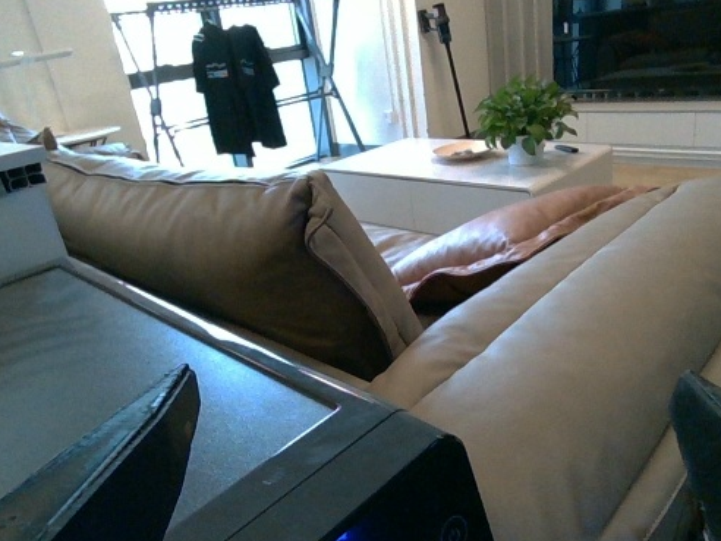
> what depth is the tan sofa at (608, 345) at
approx. 56.2 cm
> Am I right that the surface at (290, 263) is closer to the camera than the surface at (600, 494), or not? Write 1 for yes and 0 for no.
0
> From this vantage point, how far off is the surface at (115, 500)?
approx. 7.5 cm
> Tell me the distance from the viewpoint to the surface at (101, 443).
approx. 7.7 cm
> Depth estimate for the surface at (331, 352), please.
approx. 72.0 cm
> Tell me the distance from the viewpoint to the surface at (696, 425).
approx. 9.1 cm
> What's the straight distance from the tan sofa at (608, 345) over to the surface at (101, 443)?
approx. 56.0 cm
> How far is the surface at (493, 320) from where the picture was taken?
approx. 67.5 cm
